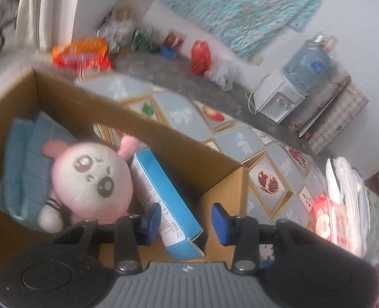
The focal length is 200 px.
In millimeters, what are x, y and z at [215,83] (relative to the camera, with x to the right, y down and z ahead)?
(207, -547, 1485)

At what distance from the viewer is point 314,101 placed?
140.6 centimetres

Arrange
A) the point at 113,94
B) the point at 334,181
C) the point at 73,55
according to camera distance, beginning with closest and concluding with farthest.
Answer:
the point at 113,94 < the point at 334,181 < the point at 73,55

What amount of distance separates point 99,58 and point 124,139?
1135mm

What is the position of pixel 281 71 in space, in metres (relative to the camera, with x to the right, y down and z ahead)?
(0.715, -0.642, 1.345)

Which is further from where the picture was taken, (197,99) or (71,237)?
(197,99)

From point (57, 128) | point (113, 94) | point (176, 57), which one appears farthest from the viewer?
point (176, 57)

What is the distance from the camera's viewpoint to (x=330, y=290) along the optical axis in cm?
3.9

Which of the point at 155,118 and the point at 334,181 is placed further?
the point at 334,181

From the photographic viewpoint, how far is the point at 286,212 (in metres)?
0.381

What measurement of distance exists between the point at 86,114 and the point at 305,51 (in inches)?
59.17

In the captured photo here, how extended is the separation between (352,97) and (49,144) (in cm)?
189.8

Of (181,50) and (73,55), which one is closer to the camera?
(73,55)

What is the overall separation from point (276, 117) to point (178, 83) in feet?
2.787

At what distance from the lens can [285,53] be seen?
1.317m

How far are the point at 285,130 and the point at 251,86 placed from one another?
0.478 m

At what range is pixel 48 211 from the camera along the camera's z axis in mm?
160

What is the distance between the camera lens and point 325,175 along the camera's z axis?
0.552 metres

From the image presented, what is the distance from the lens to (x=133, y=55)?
1.285 m

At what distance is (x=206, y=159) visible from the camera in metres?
0.219

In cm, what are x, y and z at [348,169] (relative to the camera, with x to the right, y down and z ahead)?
(49.8, 4.4, 47.4)

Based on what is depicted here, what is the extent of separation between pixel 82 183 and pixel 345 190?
0.595 meters

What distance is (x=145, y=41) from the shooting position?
4.390 ft
